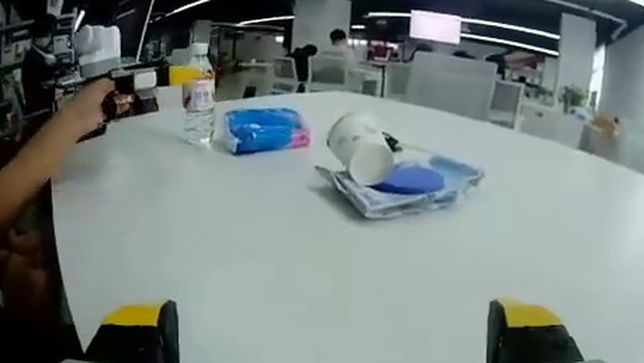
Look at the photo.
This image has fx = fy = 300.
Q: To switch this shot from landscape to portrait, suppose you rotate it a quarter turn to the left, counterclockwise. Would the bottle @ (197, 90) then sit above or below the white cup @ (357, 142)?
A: Below
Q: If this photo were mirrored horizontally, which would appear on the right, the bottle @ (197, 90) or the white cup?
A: The bottle
